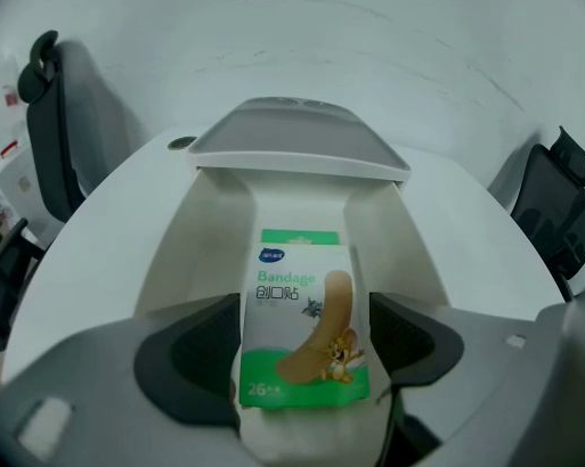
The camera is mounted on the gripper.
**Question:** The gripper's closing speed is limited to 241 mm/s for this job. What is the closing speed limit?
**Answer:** The closing speed limit is 241 mm/s.

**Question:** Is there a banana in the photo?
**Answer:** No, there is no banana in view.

**Question:** Along the viewing direction, how far away is the open box @ (198,232)? I need it in cm. Format: JSON
**Answer:** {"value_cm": 12.9}

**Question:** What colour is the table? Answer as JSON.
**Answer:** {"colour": "white"}

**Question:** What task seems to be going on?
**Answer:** A gripper seems to be picking up a bandage box from a white bin or placing it there.

